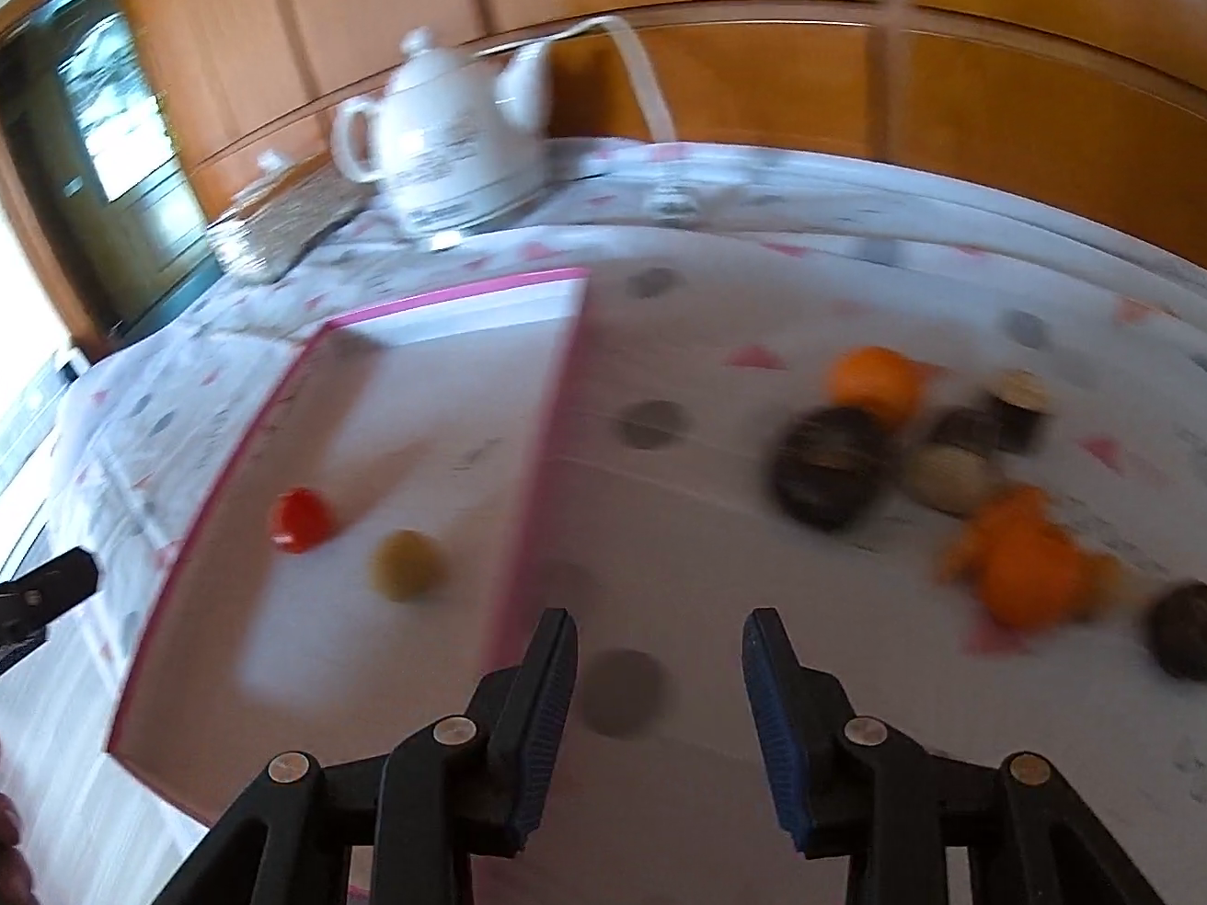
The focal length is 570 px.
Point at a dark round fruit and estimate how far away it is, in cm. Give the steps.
Position in the image: (832, 459)
Opposite edges: (780, 442), (880, 487)
Size in the image = sqrt((880 - 780)^2 + (487 - 442)^2) = 110 px
Physical size: about 4.0 cm
Depth = focal length * physical size / size in the image = 570 * 4.0 / 110 = 20.7 cm
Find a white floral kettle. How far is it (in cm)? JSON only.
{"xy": [453, 131], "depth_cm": 36.6}
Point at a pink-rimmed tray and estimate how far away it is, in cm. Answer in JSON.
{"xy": [418, 409], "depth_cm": 27.8}
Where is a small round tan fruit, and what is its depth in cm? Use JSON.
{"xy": [407, 567], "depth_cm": 18.7}
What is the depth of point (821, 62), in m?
0.335
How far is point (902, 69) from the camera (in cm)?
31.0
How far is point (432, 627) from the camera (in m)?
0.192
